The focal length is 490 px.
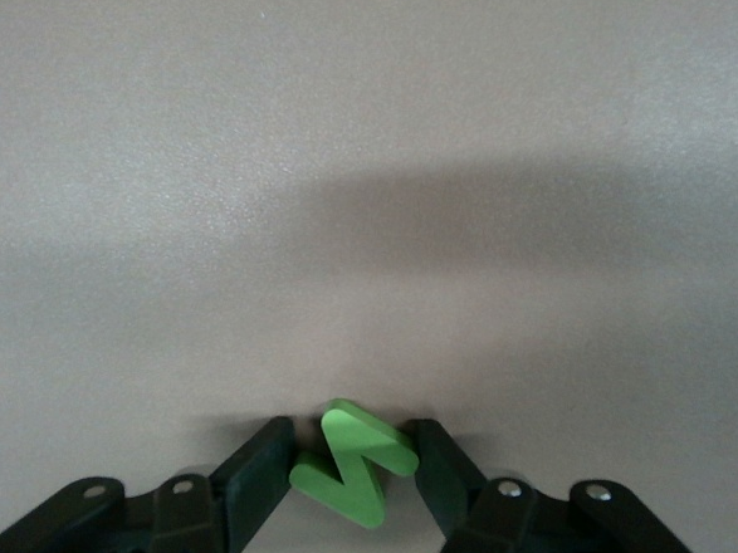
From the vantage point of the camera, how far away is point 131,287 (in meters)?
0.15

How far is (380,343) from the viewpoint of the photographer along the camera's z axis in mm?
148

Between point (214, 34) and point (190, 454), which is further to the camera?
point (190, 454)

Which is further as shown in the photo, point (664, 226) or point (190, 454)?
point (190, 454)

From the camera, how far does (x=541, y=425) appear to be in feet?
0.48

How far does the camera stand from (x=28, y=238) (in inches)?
5.93

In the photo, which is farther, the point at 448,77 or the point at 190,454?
the point at 190,454

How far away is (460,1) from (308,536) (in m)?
0.17

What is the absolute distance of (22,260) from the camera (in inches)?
5.99

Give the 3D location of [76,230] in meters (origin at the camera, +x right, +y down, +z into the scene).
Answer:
(-0.089, -0.014, 0.149)

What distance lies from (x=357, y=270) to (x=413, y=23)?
2.79 inches

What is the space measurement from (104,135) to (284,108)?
0.05 meters

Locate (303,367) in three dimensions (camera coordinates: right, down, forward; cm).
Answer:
(-2.0, 2.8, 15.1)

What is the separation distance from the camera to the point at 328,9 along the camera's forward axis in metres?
0.13

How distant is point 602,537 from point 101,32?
178 millimetres

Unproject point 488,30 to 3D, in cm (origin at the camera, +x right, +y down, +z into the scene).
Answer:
(3.3, -6.7, 13.1)

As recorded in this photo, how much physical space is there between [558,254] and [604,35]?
6.1cm

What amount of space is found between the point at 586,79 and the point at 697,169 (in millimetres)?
40

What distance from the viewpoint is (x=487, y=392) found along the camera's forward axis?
14.8cm

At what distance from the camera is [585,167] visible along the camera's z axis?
0.14 m

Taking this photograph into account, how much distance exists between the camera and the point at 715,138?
131 mm
